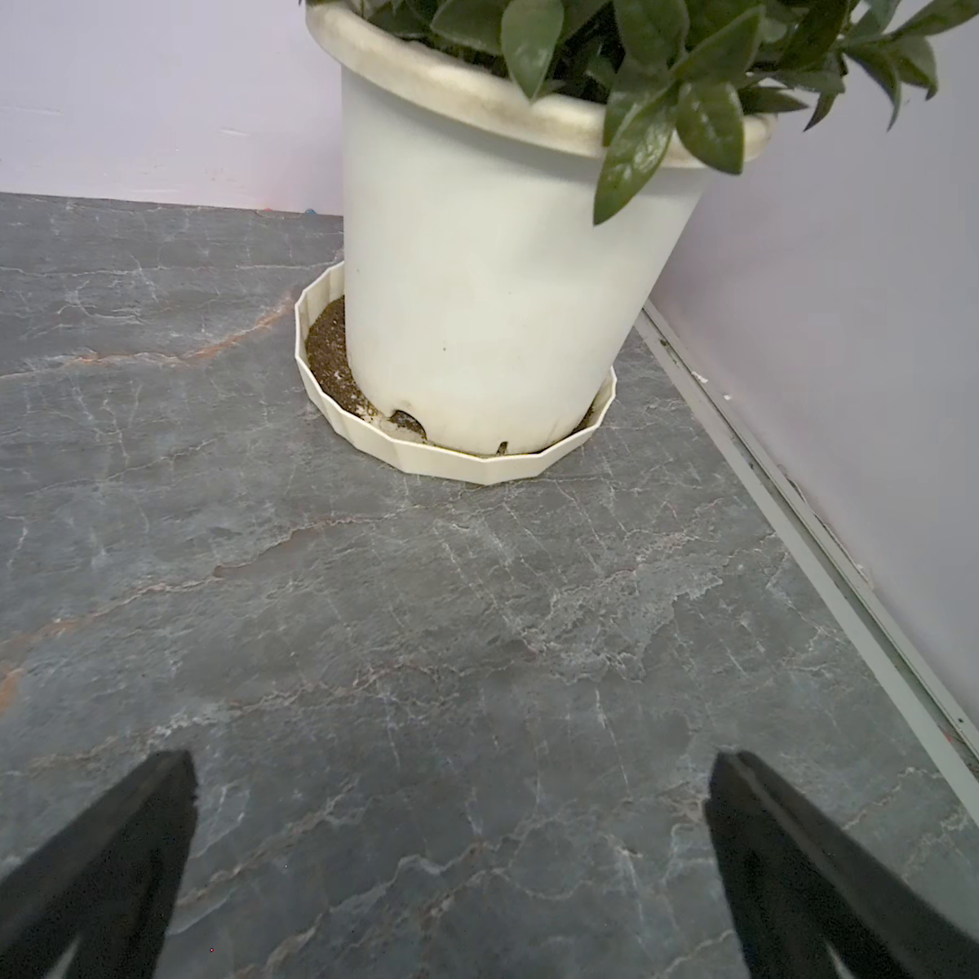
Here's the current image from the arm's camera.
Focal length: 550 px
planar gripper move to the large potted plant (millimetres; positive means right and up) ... (10, 94)
